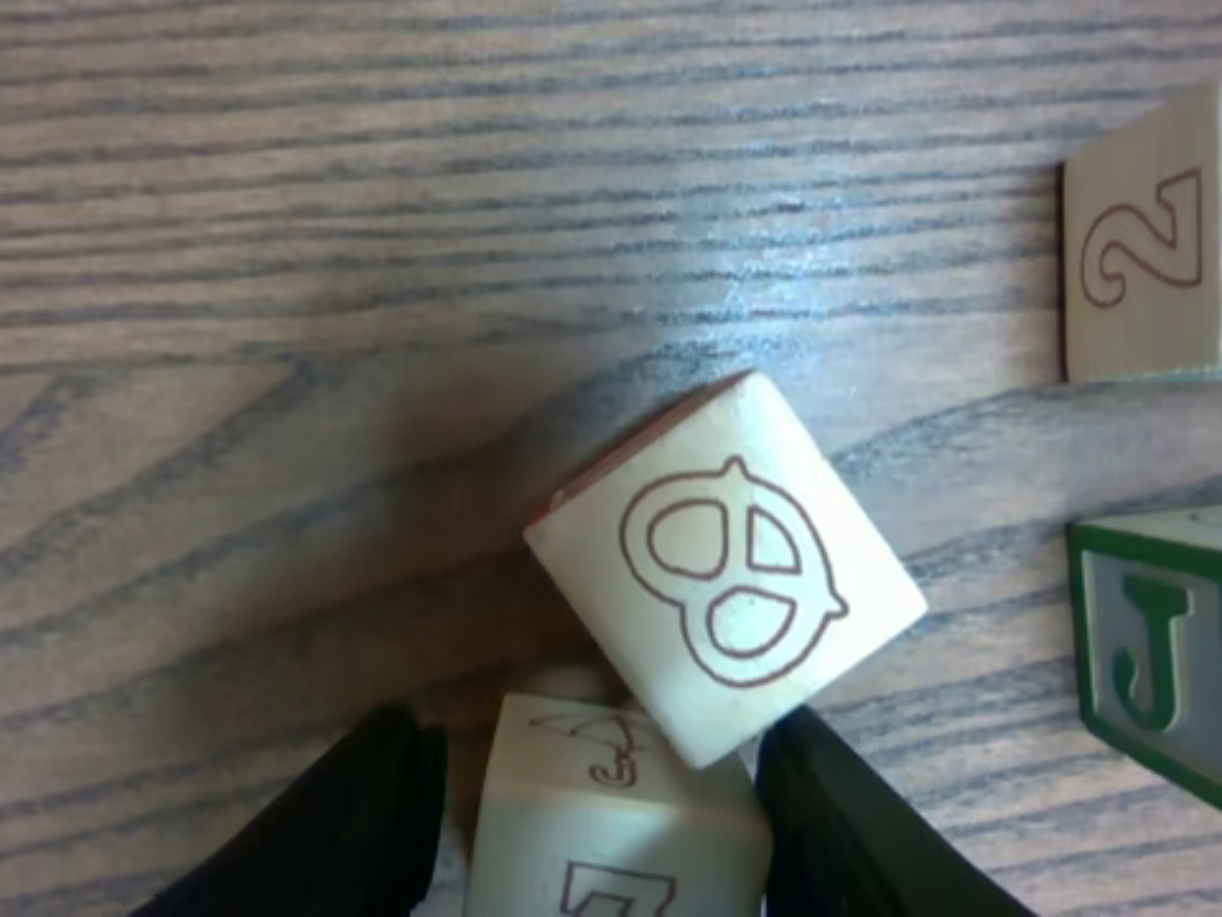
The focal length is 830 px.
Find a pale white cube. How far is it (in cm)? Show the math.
Position in the image: (709, 546)
Endpoints: (634, 440), (813, 694)
Size in pixels = √((813 − 634)² + (694 − 440)²) = 311 px
Actual size ≈ 3.1 cm
Depth = focal length × actual size / size in pixels = 830 × 3.1 / 311 = 8.3 cm
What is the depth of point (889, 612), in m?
0.082
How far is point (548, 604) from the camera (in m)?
0.112
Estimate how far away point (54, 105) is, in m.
0.111
